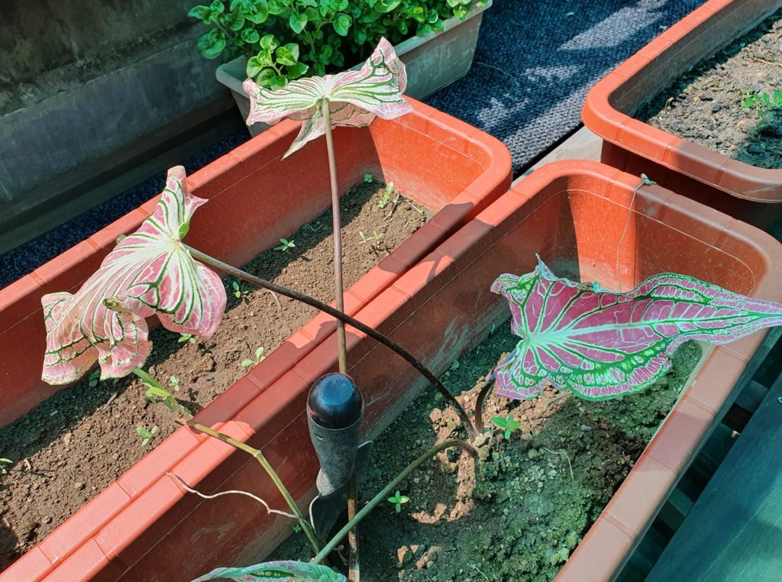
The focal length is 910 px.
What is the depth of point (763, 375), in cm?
70.9
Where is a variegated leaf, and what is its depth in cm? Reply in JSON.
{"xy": [134, 295], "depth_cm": 50.8}
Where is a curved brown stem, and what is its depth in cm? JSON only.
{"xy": [350, 322], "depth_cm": 55.1}
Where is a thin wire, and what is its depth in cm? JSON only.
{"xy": [231, 493], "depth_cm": 56.9}
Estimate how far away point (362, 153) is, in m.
0.847
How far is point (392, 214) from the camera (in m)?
0.840
